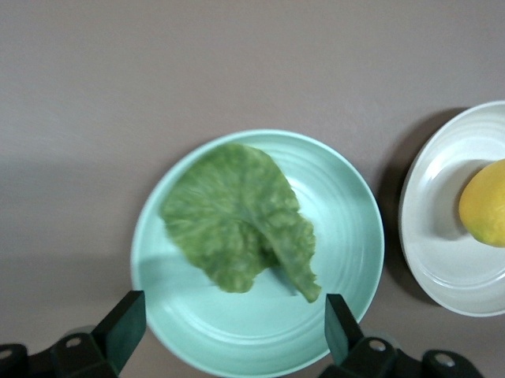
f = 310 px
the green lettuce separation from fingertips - 91 millimetres
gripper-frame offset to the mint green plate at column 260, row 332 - Right 15 millimetres, down 65 millimetres and forward 89 millimetres
